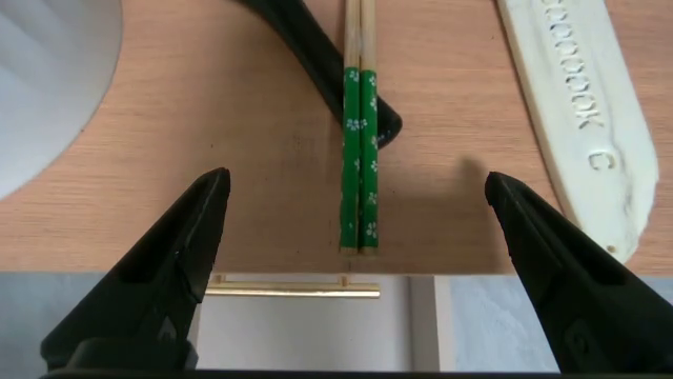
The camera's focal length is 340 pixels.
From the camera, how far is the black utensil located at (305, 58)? 145 millimetres, roughly.
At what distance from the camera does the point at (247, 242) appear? The depth is 135 millimetres.
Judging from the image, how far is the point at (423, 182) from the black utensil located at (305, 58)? Around 72 millimetres, point to point.
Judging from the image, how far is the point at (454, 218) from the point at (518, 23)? Looks like 98 millimetres.
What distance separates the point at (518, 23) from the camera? The camera is 159 millimetres from the point at (518, 23).
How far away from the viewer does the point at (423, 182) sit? 143 millimetres.
